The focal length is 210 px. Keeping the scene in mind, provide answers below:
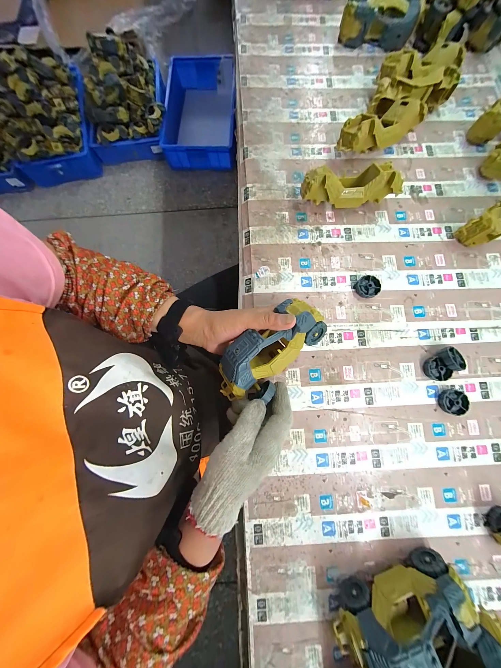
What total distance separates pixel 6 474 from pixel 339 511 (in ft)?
1.275

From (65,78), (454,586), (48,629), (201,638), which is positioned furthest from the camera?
(65,78)

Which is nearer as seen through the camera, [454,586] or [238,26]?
[454,586]

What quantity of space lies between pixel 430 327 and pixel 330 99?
0.527 metres

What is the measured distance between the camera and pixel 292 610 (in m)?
0.298

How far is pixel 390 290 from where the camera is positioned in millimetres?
374

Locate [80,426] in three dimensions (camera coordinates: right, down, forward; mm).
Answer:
(-151, 82, 187)

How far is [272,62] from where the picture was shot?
482mm

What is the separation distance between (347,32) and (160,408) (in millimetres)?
860

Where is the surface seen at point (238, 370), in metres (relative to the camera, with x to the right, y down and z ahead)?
(-0.016, 0.045, 0.264)

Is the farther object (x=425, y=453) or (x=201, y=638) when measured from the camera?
(x=201, y=638)

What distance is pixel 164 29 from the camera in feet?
4.863

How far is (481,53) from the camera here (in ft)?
1.606

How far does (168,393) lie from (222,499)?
0.135 meters

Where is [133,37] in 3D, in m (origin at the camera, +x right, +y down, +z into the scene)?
(-0.758, -1.912, 1.361)

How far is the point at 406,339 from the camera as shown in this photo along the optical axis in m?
0.357

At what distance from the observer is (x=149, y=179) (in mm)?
1263

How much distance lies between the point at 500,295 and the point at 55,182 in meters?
1.993

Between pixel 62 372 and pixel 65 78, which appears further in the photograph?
pixel 65 78

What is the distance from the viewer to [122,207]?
4.088 ft

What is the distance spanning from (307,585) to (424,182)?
2.373 ft

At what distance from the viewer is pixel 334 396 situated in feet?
1.130

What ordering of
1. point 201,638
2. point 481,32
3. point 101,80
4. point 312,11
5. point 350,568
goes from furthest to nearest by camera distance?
1. point 101,80
2. point 201,638
3. point 312,11
4. point 481,32
5. point 350,568
